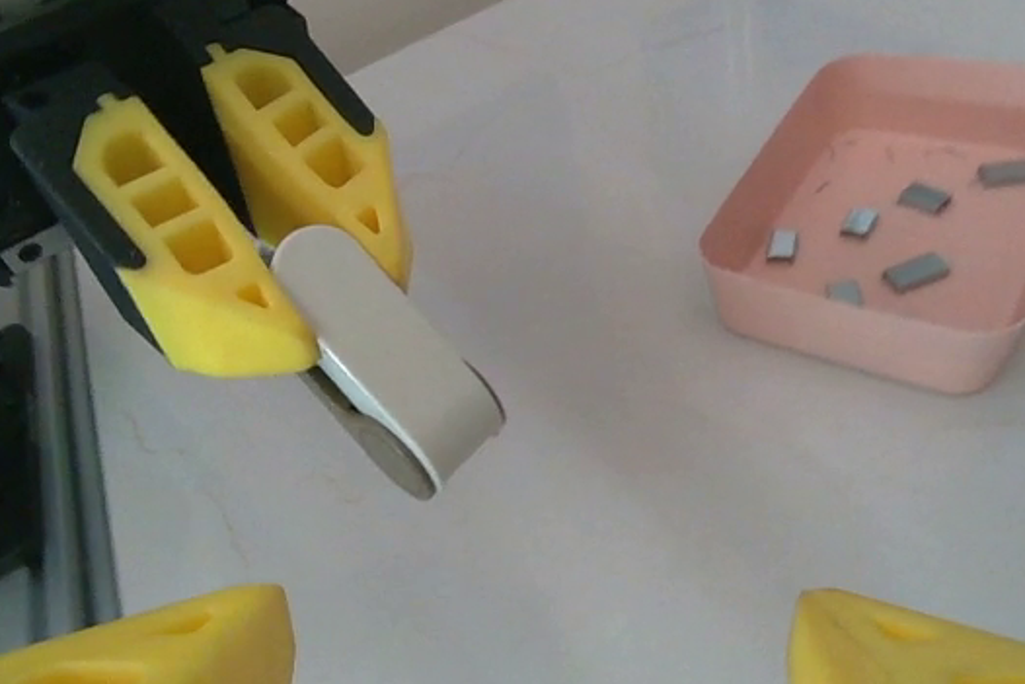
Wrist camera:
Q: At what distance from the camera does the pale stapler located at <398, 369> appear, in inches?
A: Roughly 6.4 in from the viewpoint.
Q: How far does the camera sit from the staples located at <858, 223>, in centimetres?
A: Estimated at 37.1 cm.
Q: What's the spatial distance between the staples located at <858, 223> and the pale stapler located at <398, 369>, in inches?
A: approx 11.3 in
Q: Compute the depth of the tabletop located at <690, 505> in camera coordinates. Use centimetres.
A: Maybe 29.8 cm.
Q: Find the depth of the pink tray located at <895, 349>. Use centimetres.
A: Approximately 29.5 cm.
